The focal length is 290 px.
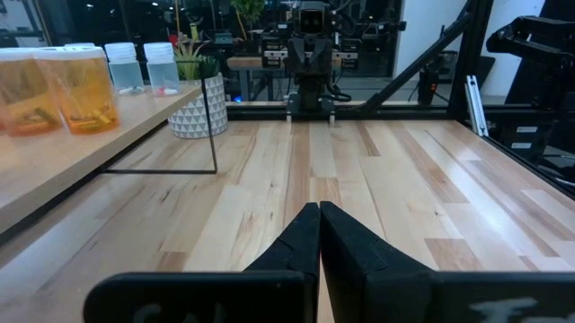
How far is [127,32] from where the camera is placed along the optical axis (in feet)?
11.898

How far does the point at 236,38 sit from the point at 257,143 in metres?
3.195

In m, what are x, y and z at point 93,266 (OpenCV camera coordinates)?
(-0.209, 0.108, 0.306)

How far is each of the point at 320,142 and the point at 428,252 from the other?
34.0cm

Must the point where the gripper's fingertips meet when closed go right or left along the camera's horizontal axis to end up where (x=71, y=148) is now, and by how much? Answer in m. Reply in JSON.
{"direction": "left", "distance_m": 0.176}

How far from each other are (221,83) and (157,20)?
12.320 feet

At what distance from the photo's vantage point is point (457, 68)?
676 mm

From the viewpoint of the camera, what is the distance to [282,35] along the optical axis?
0.529 m

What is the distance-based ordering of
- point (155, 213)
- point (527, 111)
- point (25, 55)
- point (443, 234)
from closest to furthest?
1. point (25, 55)
2. point (443, 234)
3. point (155, 213)
4. point (527, 111)

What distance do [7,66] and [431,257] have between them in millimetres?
415

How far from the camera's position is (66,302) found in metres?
0.267

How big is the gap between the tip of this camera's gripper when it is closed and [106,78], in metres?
0.235

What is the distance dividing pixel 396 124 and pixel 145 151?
0.568 m

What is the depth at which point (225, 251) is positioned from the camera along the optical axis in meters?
0.325

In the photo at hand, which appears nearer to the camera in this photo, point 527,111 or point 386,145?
point 386,145

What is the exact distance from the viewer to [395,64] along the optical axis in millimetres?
3864

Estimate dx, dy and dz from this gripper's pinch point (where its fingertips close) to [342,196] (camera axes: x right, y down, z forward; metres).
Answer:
(0.065, 0.025, 0.312)

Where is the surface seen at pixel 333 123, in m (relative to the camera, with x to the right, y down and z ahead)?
(0.107, -0.104, 0.719)

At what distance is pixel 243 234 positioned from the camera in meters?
0.349

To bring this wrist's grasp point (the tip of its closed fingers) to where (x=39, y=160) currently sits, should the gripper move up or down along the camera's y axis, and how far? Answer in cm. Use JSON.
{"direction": "up", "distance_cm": 2.3}

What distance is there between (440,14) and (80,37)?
4.497 m

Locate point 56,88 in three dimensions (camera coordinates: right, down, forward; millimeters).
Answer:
(-187, -61, 229)

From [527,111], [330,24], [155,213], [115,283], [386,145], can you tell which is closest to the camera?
[115,283]

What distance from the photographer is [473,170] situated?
0.485 m

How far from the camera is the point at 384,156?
54.0cm

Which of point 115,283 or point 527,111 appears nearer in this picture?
point 115,283
